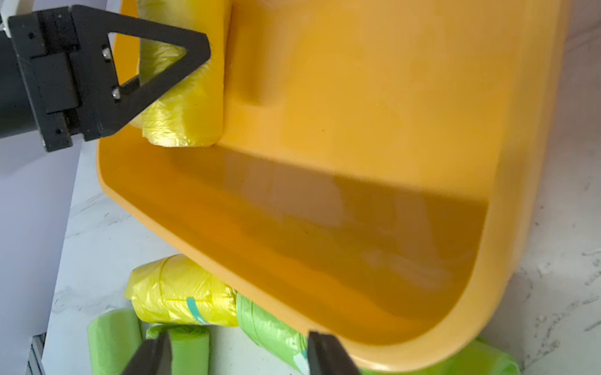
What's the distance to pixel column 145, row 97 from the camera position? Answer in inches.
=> 8.9 inches
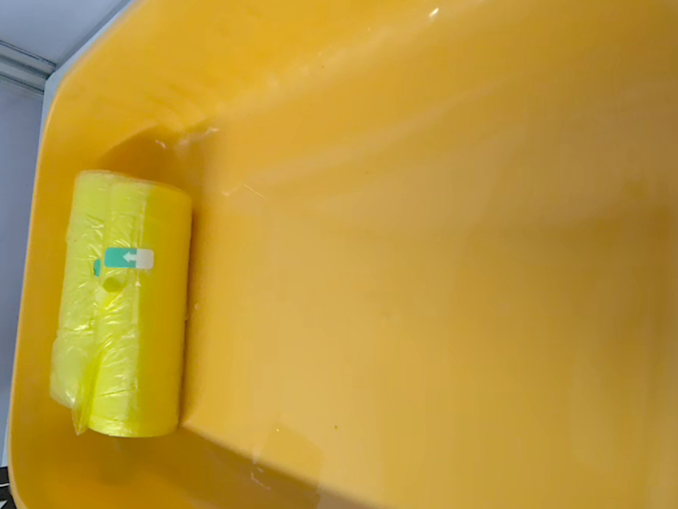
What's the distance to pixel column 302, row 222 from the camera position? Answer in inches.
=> 9.6 inches
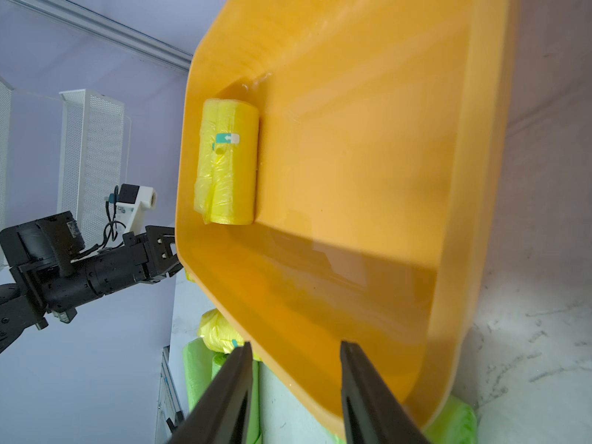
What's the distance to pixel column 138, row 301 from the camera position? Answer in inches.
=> 25.7 inches
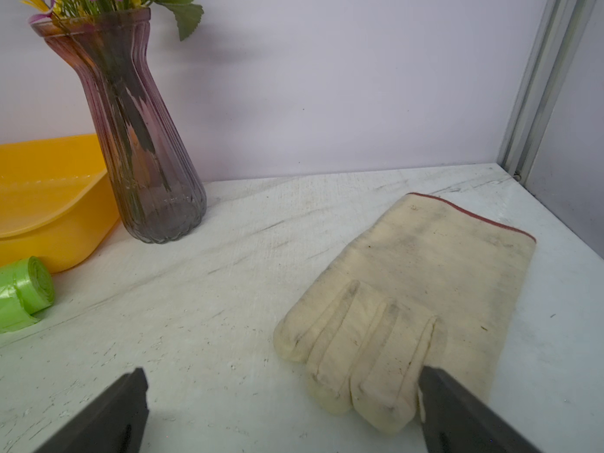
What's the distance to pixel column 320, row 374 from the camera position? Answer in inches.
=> 7.9 inches
